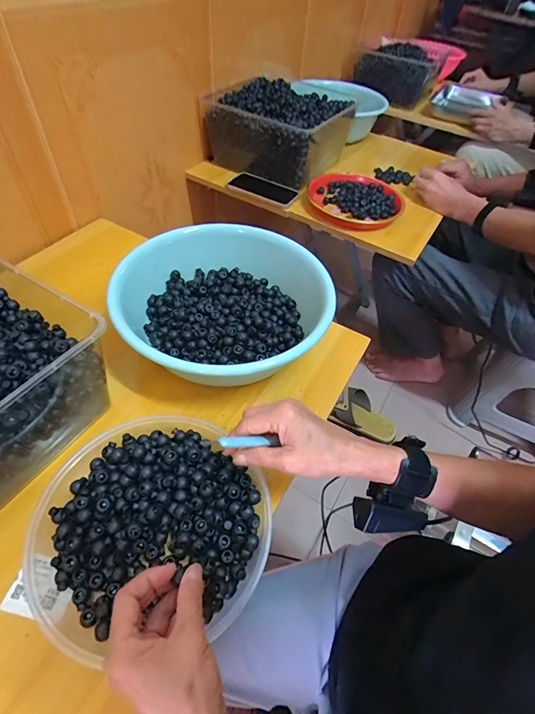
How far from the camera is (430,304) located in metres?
0.90

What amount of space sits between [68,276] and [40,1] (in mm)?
382

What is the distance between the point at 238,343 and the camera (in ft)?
1.65

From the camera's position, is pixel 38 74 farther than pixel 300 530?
No

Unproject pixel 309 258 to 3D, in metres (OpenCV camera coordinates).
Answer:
(0.064, -0.150, 0.560)

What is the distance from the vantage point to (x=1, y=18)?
18.93 inches

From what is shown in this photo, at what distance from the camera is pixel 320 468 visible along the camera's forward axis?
33.3 cm

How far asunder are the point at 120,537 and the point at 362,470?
9.54 inches

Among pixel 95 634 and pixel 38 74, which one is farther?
pixel 38 74

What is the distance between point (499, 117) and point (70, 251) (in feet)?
4.00

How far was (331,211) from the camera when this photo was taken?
823 millimetres

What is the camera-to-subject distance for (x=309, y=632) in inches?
16.81

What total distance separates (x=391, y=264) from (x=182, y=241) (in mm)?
501

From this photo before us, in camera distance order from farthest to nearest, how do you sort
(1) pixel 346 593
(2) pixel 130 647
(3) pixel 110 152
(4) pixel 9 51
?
(3) pixel 110 152 > (4) pixel 9 51 > (1) pixel 346 593 > (2) pixel 130 647

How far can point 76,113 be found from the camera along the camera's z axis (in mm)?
623

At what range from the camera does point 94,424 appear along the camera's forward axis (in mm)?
471

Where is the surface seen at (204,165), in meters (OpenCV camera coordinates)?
(-0.154, -0.469, 0.905)

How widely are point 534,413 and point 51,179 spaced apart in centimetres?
134.3

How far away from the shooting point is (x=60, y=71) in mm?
570

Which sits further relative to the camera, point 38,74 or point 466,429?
point 466,429

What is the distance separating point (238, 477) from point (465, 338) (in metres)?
1.07

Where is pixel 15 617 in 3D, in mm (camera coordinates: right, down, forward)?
(-234, 242, 342)

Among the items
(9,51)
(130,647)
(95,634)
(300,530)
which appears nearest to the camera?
(130,647)
